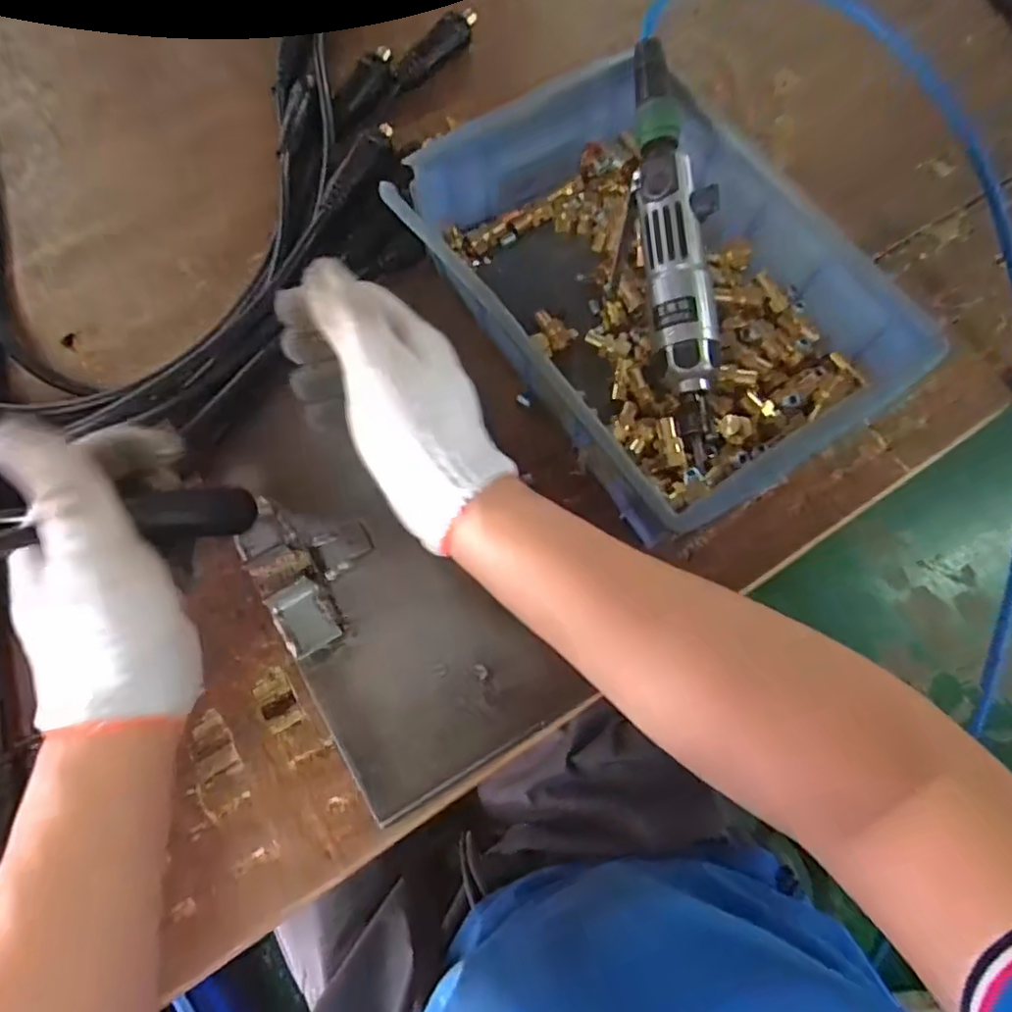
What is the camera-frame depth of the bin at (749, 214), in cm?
41.1
